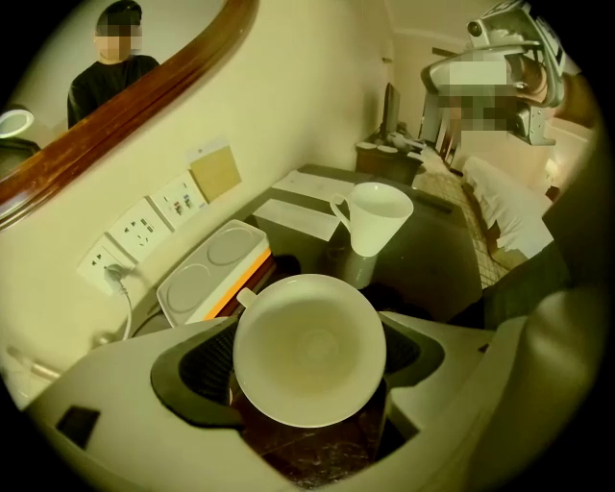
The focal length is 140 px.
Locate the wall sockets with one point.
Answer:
(144,226)

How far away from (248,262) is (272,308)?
0.119 metres

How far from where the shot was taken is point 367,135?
1088 millimetres

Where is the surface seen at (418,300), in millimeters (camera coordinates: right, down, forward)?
(167, 83, 172)

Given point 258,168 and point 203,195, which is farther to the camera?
point 258,168

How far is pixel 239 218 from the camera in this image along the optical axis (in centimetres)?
32.5

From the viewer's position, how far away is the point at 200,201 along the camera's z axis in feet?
0.855

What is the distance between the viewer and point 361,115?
832 mm

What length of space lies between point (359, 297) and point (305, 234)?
189mm

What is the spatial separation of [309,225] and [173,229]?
27.7cm

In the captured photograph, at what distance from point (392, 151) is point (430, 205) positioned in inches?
30.47

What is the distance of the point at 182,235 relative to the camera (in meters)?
0.251

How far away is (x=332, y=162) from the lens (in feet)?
2.344

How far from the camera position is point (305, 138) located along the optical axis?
0.462m

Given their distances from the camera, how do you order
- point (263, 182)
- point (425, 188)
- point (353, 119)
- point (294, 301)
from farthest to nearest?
point (425, 188)
point (353, 119)
point (263, 182)
point (294, 301)

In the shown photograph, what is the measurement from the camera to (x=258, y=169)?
0.362 m

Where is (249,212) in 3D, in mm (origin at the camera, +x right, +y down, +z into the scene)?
(-132, -74, 334)
